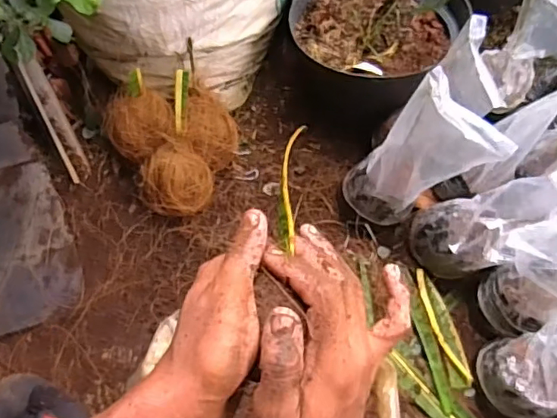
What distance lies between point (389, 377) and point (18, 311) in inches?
18.64

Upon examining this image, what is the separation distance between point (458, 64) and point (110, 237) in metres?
0.498

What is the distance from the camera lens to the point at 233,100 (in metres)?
0.811

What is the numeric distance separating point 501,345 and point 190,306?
0.477 metres

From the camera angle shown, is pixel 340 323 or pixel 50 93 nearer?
pixel 340 323

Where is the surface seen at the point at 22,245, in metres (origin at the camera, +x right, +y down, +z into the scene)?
(-0.346, 0.049, 0.699)

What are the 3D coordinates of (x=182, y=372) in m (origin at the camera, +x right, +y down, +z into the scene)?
(-0.052, 0.085, 0.281)

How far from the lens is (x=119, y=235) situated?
73.9cm

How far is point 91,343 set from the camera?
68.6cm

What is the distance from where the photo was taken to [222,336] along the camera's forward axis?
0.280 metres

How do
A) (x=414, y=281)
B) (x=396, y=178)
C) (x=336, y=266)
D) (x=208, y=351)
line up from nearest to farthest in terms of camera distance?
(x=208, y=351) → (x=336, y=266) → (x=396, y=178) → (x=414, y=281)

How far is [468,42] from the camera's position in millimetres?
628

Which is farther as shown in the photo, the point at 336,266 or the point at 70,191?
the point at 70,191

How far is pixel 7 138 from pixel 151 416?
0.566 m

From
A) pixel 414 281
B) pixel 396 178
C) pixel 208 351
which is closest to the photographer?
pixel 208 351

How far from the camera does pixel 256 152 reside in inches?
32.26

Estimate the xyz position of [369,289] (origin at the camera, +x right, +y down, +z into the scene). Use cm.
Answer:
(11.6, 10.6, 72.6)

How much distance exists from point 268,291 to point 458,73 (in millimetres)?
443

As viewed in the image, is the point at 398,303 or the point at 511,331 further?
the point at 511,331

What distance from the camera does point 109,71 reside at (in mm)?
795

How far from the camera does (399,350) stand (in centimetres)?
70.7

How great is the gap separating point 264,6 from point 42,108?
0.355 meters

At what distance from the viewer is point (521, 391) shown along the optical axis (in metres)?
0.605
